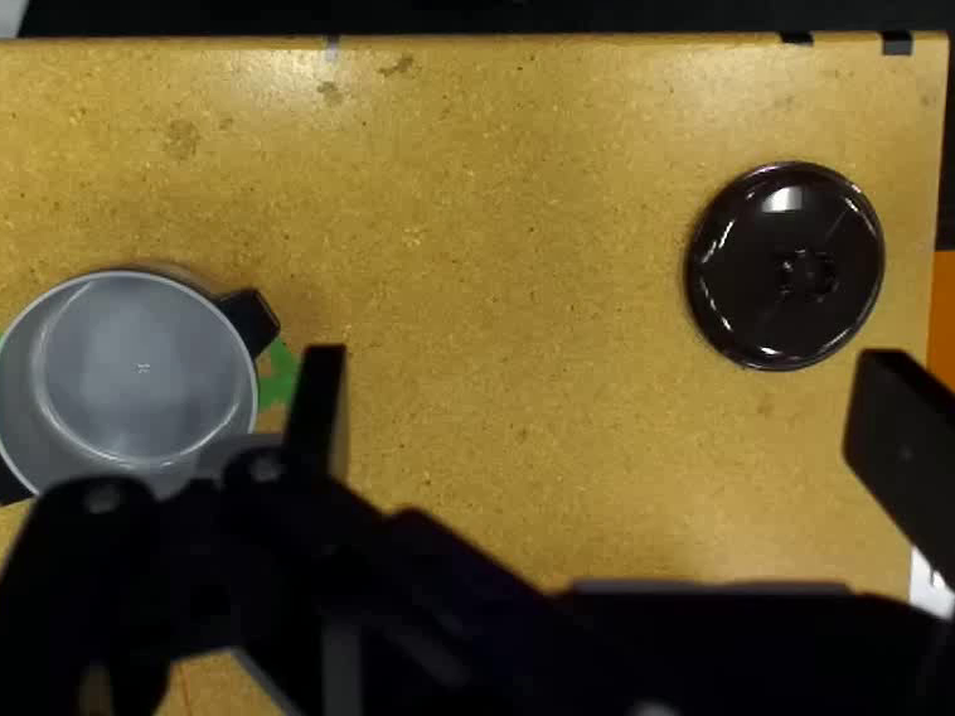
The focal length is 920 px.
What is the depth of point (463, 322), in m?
0.523
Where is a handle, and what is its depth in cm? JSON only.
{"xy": [245, 308], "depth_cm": 45.2}
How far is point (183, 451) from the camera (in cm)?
50.5
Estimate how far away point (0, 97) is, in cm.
46.6
